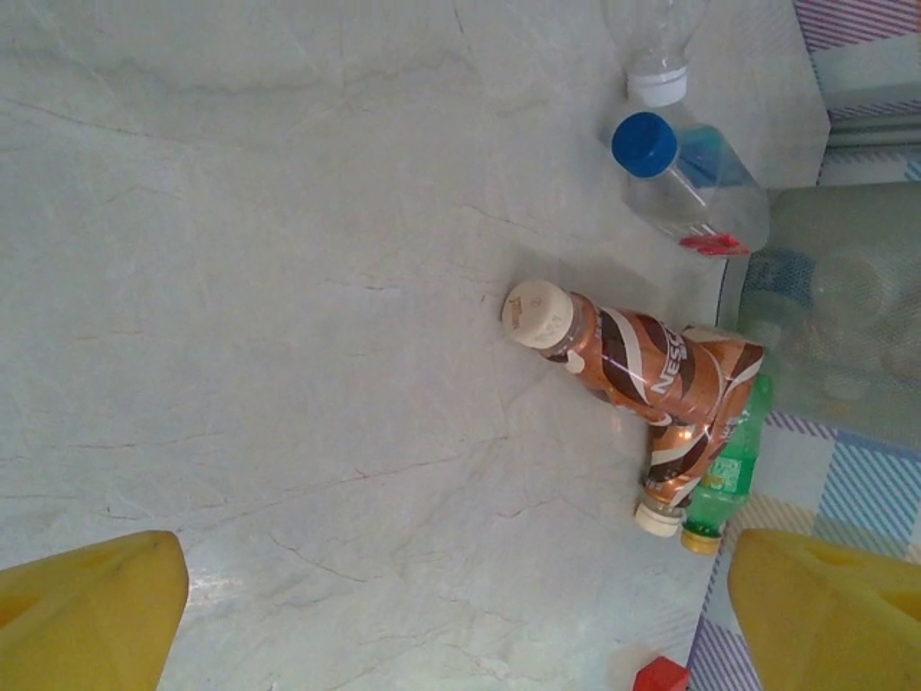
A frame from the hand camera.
Advance the TCP 100mm along its approach direction: would it remain short of the blue-capped bottle at (692, 187)?
(A) No
(B) Yes
(B)
In the approach direction, what's the distance between the fingertips and the blue cap?
(A) 435mm
(B) 244mm
(C) 136mm
(D) 777mm
(B)
Sideways adjustment for the blue cap?
(A) 100mm left
(B) 100mm right
(B)
Left or right: where is the blue-capped bottle at (692, 187) relative to the jaws?
(A) right
(B) left
(A)
